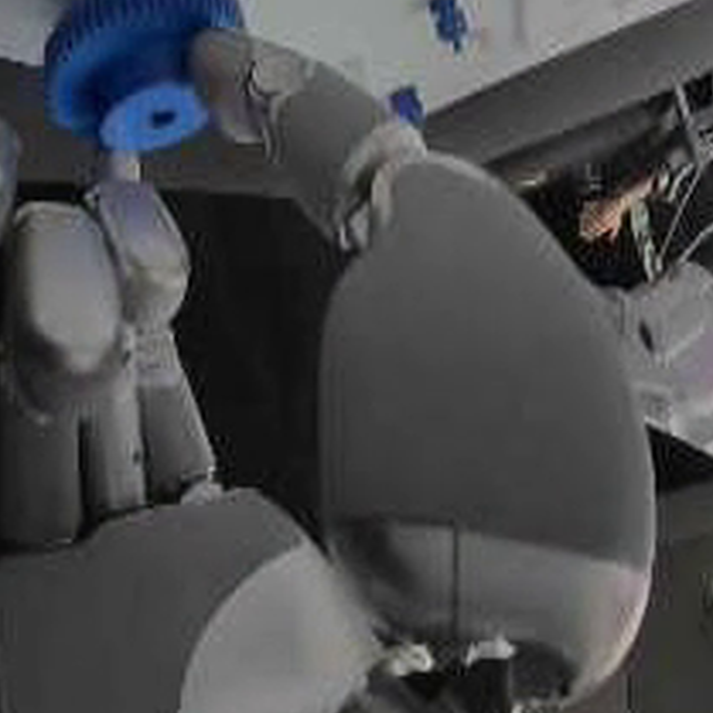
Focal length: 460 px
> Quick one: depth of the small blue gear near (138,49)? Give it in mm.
About 95 mm.
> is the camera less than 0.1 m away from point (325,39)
No.
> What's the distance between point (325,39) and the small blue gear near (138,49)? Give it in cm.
About 10.9 cm.
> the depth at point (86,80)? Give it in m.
About 0.094 m.
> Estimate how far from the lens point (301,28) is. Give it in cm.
About 16.6 cm.
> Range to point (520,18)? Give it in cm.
About 21.3 cm.
